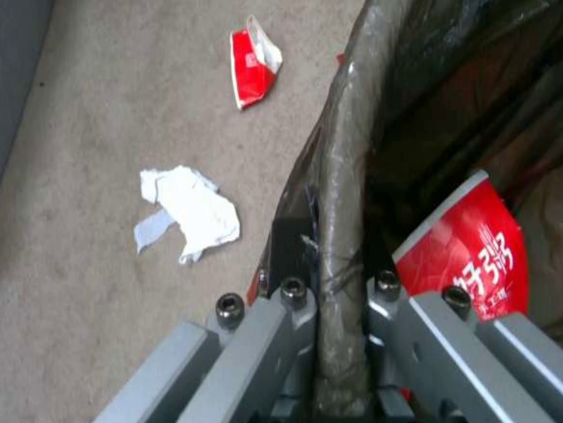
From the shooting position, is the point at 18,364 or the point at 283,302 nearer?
the point at 283,302

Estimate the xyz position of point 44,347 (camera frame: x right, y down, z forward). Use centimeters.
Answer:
(-39.9, 17.1, 51.7)

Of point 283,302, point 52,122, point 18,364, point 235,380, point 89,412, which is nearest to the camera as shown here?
point 235,380

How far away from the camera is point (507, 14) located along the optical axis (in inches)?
6.49

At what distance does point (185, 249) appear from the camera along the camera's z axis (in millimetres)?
530

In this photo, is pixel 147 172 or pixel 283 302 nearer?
pixel 283 302

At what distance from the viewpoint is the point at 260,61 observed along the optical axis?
61.7 centimetres

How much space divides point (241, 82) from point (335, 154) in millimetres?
554

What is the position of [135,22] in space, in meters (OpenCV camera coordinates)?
(-0.370, -0.361, 0.789)

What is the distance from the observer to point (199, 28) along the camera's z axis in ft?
2.419

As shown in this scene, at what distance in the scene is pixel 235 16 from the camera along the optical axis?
73.1cm

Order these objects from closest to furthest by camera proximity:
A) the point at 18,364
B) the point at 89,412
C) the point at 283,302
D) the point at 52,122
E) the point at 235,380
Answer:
the point at 235,380 < the point at 283,302 < the point at 89,412 < the point at 18,364 < the point at 52,122

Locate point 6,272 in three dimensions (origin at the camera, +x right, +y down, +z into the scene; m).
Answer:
(-0.520, 0.086, 0.580)

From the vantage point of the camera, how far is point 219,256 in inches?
20.57

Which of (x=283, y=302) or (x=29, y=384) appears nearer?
(x=283, y=302)

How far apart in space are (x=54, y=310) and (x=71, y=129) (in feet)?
1.041

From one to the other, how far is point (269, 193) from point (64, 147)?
0.479 metres

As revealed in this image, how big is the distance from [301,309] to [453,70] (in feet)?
0.474

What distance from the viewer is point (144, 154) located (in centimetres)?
62.9

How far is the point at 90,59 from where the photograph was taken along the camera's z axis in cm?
76.7

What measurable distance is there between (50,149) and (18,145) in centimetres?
9.3

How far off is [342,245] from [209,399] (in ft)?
0.177

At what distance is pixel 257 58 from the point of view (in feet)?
2.048
